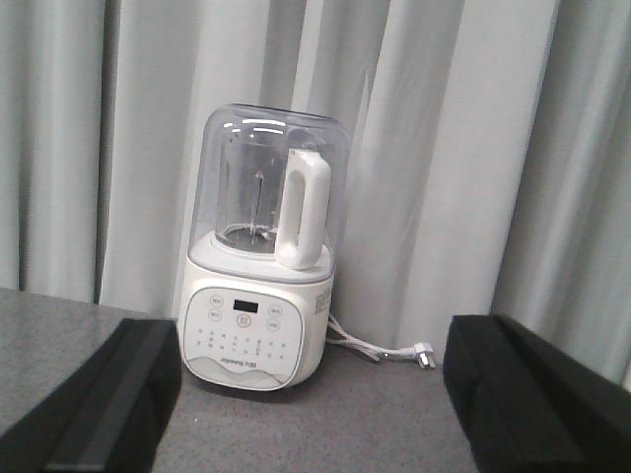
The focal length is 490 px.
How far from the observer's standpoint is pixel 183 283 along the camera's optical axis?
63.9cm

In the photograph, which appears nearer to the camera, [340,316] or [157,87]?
[157,87]

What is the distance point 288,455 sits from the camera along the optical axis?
552 millimetres

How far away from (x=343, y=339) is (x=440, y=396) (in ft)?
0.57

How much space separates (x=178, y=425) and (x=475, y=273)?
476 millimetres

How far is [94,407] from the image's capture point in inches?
3.12

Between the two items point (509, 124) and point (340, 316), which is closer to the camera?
point (509, 124)

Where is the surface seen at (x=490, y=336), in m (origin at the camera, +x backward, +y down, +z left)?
(-0.100, 0.023, -0.036)

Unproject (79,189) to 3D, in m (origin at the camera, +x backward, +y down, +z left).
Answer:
(-0.791, -0.052, 0.380)

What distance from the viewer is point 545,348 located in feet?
0.31

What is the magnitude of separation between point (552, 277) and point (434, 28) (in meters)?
0.42

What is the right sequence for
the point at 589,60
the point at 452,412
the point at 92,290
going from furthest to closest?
the point at 92,290 → the point at 589,60 → the point at 452,412

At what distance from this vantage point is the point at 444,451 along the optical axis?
23.40 inches

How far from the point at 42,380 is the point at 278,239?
0.34 m

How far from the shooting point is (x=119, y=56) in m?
0.72

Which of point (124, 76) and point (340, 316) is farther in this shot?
point (340, 316)

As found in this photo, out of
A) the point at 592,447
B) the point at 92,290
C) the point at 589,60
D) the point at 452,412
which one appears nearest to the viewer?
the point at 592,447

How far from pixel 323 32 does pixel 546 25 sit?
0.31 metres

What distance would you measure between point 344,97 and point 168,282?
42.4cm

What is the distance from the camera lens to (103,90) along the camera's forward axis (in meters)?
0.77

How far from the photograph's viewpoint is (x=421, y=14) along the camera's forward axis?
0.70 m

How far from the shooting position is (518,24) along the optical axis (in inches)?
27.35

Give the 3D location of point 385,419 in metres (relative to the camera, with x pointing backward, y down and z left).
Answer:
(-0.639, 0.257, -0.090)
